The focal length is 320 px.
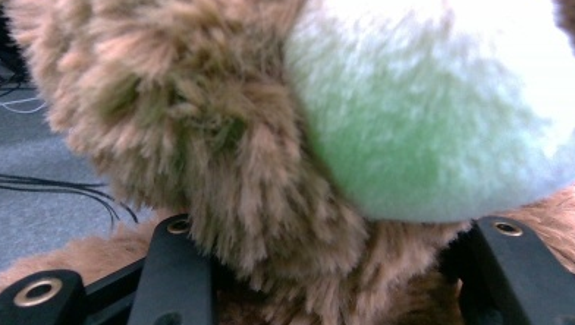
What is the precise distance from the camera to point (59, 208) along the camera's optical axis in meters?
1.179

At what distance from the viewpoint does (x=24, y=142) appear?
1400 millimetres

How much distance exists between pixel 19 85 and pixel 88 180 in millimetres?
890

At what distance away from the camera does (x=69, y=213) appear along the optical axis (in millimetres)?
1174

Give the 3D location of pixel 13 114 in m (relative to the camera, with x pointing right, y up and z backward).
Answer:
(-1.293, 0.226, -1.529)

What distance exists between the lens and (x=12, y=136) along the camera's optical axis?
1.413 meters

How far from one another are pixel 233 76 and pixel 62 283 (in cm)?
5.1

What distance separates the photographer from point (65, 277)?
2.46 inches

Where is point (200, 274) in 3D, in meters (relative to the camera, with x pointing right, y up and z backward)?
(-0.017, -0.022, -0.063)

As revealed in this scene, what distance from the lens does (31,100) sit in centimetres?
164.0

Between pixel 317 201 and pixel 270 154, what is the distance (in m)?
0.012

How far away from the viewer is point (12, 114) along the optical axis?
1.527 metres

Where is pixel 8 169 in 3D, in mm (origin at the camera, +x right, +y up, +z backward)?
(-1096, -26, -1272)

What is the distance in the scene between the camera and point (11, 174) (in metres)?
1.255

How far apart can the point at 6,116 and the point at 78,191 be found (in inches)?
25.56

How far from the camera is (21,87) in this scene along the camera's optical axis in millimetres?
1711
